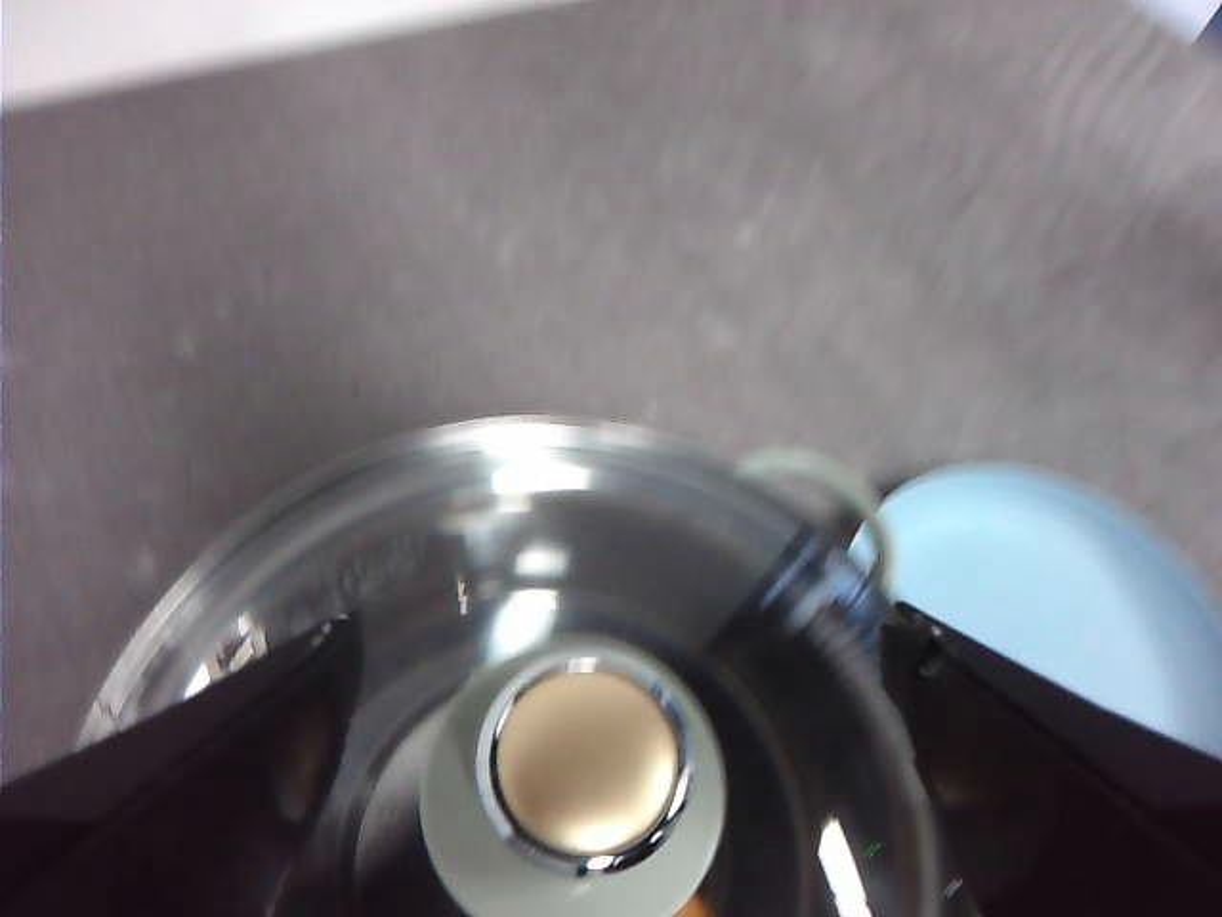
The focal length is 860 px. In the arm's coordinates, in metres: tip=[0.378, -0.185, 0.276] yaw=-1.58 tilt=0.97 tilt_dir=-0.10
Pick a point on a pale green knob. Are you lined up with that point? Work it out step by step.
Pale green knob: at (583, 774)
Going straight down, the gripper lands at: (591, 797)
Error right in the picture: about -0.002 m
Error up in the picture: about 0.004 m
Picture right, in the arm's axes = (cos(yaw), sin(yaw)) = (cos(-1.58), sin(-1.58)) = (-0.009, -1.000)
Picture up, in the arm's axes = (-sin(yaw), cos(yaw)) = (1.000, -0.009)
Move = error right * picture right + error up * picture up = -0.002 * (-0.009, -1.000) + 0.004 * (1.000, -0.009) = (0.004, 0.002) m
New position = tip + move = (0.378, -0.185) + (0.004, 0.002) = (0.382, -0.183) m
Distance to move = sqrt(0.004^2 + 0.002^2) = 0.004 m
Lined up (within 0.02 m)? 0.004 < 0.02, so yes
